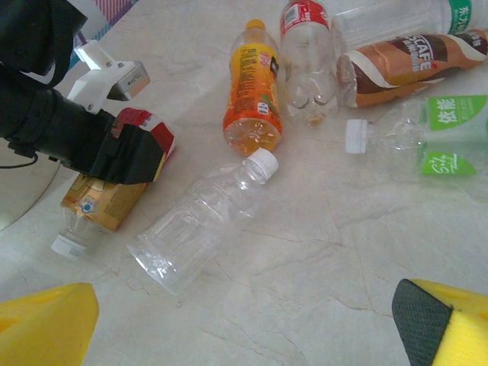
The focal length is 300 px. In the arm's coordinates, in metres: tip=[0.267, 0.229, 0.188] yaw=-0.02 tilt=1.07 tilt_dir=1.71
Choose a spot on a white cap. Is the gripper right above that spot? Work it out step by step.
White cap: at (356, 130)
Going straight down, the gripper lands at: (309, 349)
Error right in the image ≈ 0.070 m
Error up in the image ≈ 0.170 m
Image right, in the arm's axes = (cos(yaw), sin(yaw)) = (cos(-0.02), sin(-0.02)) = (1.000, -0.020)
Image up, in the arm's axes = (-sin(yaw), cos(yaw)) = (0.020, 1.000)
Move = error right × image right + error up × image up = 0.070 × (1.000, -0.020) + 0.170 × (0.020, 1.000) = (0.073, 0.169) m
Goal = tip + move = (0.267, 0.229) + (0.073, 0.169) = (0.340, 0.398) m
Distance to move = √(0.073² + 0.169²) = 0.184 m
Lined up (within 0.02 m)? 0.184 ≥ 0.02, so no
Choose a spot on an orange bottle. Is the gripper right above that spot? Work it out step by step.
Orange bottle: at (253, 126)
Going straight down, the gripper lands at: (309, 349)
Error right in the image ≈ -0.026 m
Error up in the image ≈ 0.198 m
Image right, in the arm's axes = (cos(yaw), sin(yaw)) = (cos(-0.02), sin(-0.02)) = (1.000, -0.020)
Image up, in the arm's axes = (-sin(yaw), cos(yaw)) = (0.020, 1.000)
Move = error right × image right + error up × image up = -0.026 × (1.000, -0.020) + 0.198 × (0.020, 1.000) = (-0.022, 0.199) m
Goal = tip + move = (0.267, 0.229) + (-0.022, 0.199) = (0.245, 0.428) m
Distance to move = √((-0.022)² + 0.199²) = 0.200 m
Lined up (within 0.02 m)? 0.200 ≥ 0.02, so no
